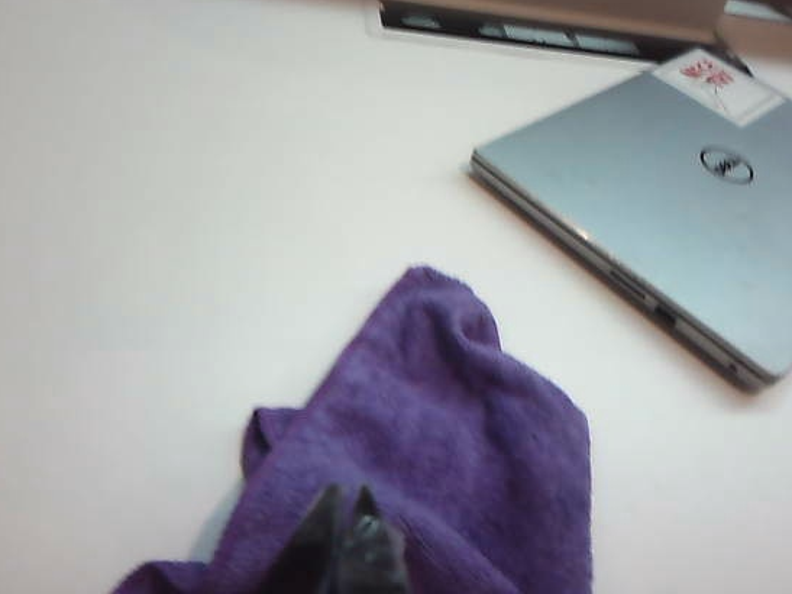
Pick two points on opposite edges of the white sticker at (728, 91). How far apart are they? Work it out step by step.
Physical span ≈ 9.2 cm
Endpoints: (674, 59), (765, 114)
Span in pixels = √((765 - 674)² + (114 - 59)²) = 106 px
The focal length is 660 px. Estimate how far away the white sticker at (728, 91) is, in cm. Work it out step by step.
Depth = focal length × physical span / span in pixels = 660 × 9.2 / 106 = 57.3 cm
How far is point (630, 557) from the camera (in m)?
0.29
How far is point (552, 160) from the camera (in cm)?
45.0
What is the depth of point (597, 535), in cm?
29.0
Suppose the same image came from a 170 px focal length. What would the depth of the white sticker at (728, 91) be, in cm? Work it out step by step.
Depth = focal length × physical span / span in pixels = 170 × 9.2 / 106 = 14.8 cm
